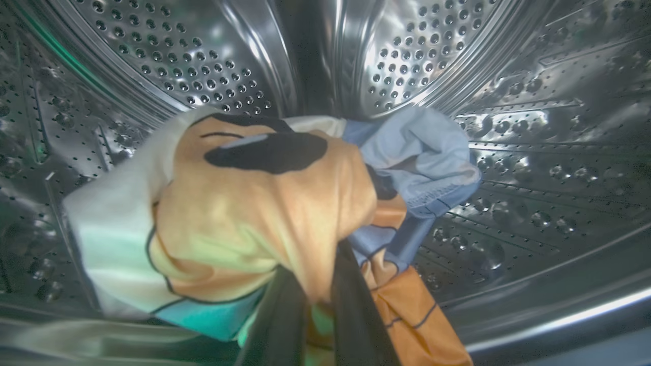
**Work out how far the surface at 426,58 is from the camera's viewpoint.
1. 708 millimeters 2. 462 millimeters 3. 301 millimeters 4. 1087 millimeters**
3

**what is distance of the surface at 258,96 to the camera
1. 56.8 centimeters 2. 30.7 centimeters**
2

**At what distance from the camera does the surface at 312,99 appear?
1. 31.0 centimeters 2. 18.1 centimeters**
1

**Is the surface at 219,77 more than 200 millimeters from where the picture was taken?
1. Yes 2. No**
1

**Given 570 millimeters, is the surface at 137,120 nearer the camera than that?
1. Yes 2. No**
1

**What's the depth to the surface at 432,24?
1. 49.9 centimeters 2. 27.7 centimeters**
2

